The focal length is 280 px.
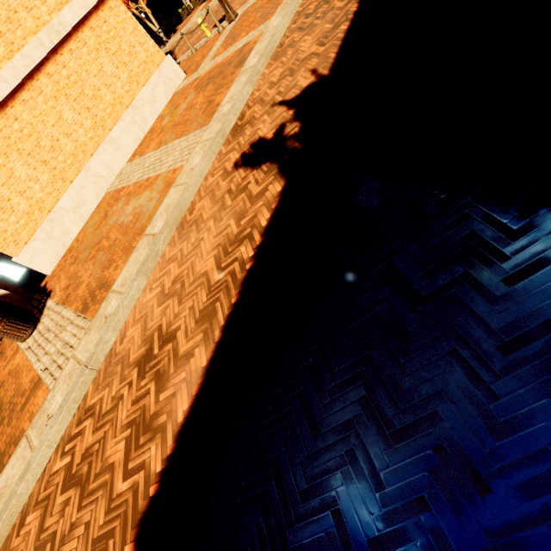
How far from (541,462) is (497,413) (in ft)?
0.83

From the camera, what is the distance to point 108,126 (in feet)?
31.1

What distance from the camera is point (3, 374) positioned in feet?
21.2

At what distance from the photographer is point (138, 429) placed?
319 centimetres

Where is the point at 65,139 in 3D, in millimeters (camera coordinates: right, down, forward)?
(-6572, -4260, 8602)

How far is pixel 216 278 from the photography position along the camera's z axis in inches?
146

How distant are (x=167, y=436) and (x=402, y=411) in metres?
2.37

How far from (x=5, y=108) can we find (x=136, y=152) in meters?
3.32

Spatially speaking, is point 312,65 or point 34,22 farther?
point 34,22

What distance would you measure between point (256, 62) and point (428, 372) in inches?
309

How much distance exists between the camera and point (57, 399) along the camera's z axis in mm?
4316

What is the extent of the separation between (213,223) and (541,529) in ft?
14.4

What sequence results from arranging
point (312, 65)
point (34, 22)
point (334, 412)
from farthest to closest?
point (34, 22) → point (312, 65) → point (334, 412)

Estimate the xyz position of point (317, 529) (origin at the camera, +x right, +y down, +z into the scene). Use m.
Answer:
(0.27, 1.66, 1.80)

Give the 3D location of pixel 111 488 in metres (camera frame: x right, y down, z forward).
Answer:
(-1.78, 2.31, 2.99)

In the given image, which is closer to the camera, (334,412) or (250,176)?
(334,412)

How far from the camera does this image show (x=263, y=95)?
5.89 metres

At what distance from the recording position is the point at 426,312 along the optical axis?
80.6 inches

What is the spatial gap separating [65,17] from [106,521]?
1259 cm

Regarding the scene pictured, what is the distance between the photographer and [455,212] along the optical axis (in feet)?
7.50

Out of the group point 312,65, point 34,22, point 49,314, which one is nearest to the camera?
point 312,65

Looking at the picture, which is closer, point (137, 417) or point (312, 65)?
point (137, 417)

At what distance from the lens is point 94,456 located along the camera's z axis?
340 centimetres
